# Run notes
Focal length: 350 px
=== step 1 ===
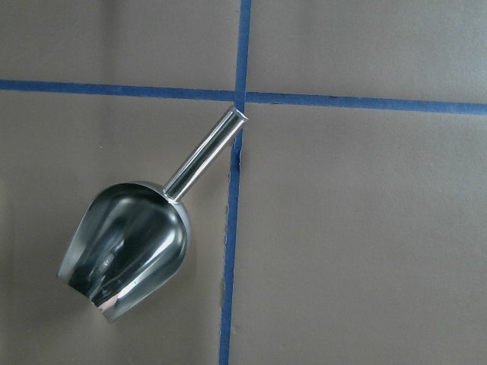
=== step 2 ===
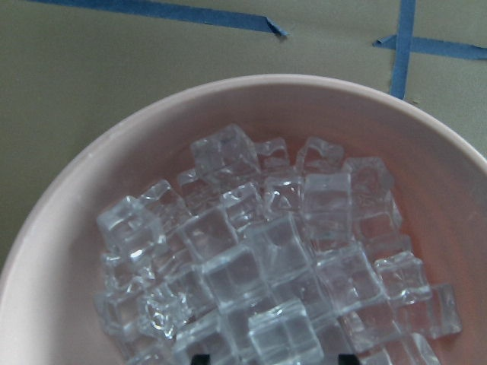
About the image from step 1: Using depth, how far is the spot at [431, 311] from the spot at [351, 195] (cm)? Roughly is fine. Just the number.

14

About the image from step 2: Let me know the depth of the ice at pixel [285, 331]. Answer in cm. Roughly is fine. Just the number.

15

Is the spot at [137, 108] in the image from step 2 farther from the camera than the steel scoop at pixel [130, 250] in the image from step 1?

no

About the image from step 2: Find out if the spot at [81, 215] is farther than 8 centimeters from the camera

yes

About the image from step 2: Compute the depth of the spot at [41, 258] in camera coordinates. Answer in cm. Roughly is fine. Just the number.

13

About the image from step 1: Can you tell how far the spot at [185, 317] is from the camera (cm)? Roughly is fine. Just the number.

35

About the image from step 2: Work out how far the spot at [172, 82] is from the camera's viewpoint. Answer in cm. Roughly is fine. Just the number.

22

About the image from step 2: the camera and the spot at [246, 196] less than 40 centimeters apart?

yes

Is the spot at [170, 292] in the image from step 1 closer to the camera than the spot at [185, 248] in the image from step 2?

no

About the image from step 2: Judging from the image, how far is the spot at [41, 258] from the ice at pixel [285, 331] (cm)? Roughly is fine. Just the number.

10

